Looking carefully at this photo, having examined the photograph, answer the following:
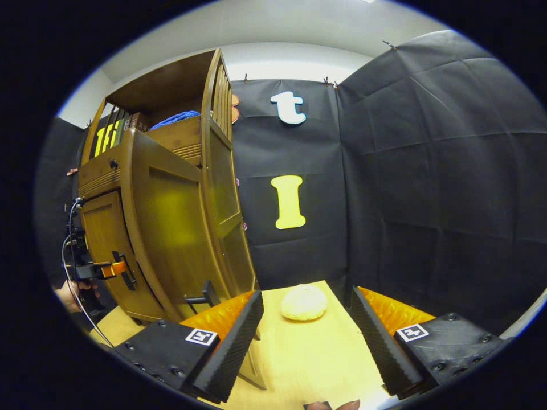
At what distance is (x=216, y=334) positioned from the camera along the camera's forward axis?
0.068m

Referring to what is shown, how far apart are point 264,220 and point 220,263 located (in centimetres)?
54.2

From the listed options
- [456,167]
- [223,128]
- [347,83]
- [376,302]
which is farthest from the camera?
[347,83]

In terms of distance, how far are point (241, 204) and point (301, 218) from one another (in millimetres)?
321

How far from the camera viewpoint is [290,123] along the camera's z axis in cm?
94.0

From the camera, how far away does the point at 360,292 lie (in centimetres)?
11.3

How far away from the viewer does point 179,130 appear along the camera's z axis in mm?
367

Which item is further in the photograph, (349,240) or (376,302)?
(349,240)

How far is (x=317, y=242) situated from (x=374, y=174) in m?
0.521

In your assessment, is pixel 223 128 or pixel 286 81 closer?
pixel 223 128

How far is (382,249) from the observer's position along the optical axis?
2.432 feet

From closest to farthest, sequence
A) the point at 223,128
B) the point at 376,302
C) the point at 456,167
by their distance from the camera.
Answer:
the point at 376,302 < the point at 456,167 < the point at 223,128

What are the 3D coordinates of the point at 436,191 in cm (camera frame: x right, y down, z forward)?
(57.0, -6.3, 45.3)

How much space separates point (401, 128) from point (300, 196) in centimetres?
63.3

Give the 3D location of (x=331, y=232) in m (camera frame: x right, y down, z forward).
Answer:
(0.330, 0.176, 0.989)

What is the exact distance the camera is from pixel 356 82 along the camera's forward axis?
0.777 m

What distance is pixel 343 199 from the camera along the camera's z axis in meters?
0.994

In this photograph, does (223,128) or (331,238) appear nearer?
(223,128)

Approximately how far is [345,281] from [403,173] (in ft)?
2.736

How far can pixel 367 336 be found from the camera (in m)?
0.073

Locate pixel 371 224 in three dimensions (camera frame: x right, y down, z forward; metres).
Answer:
(0.486, 0.108, 0.809)

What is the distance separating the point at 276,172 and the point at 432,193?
73.0 centimetres

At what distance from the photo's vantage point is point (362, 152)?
2.730 ft
